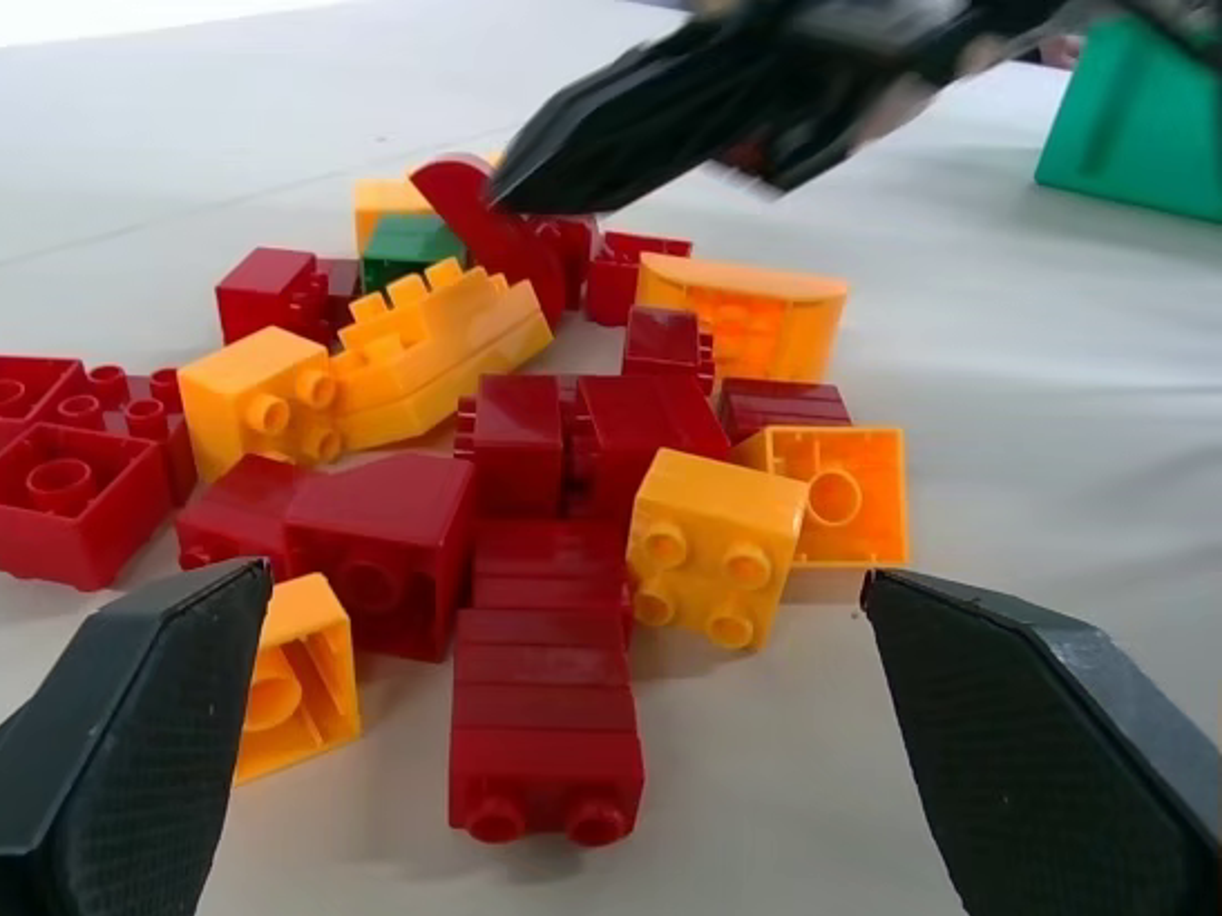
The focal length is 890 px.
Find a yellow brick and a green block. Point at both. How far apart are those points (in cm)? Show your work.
Yellow brick: at (713, 523), depth ≈ 16.2 cm
Green block: at (1135, 139), depth ≈ 41.5 cm
Difference in the image plane ≈ 32.3 cm
Depth difference = 41.5 - 16.2 = 25.3 cm
Distance = √(difference in the image plane² + depth difference²) = √(32.3² + 25.3²) = 41.0 cm
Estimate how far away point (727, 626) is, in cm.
17.0
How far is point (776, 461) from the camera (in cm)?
19.0
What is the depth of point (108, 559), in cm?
18.2
